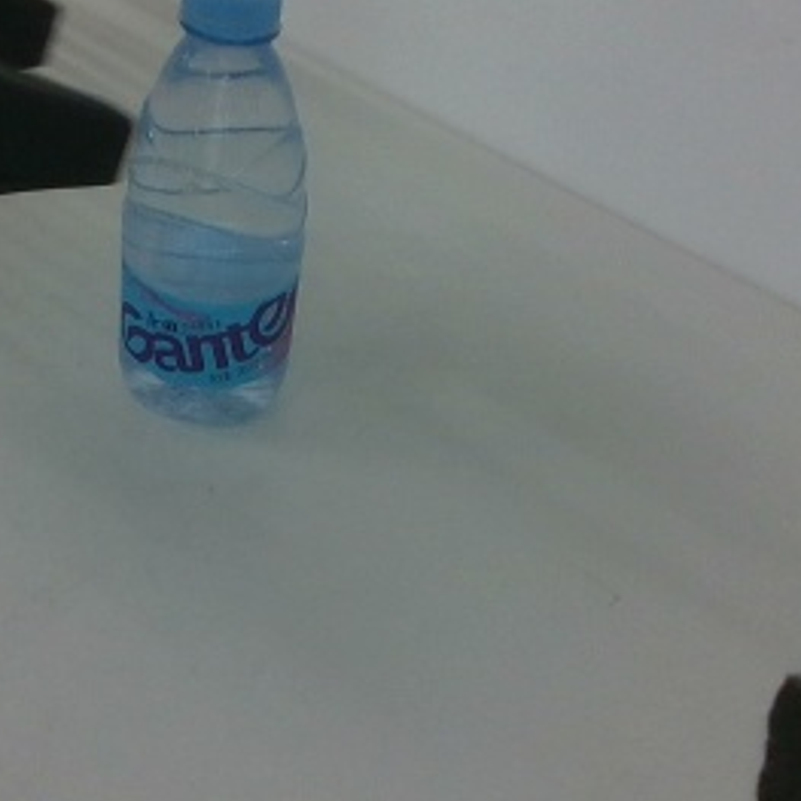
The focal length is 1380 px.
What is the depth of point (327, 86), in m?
0.744
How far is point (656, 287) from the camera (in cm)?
63.1
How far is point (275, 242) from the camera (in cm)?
47.1
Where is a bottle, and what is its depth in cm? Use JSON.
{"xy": [214, 196], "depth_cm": 45.5}
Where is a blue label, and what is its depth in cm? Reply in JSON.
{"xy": [208, 348], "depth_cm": 49.2}
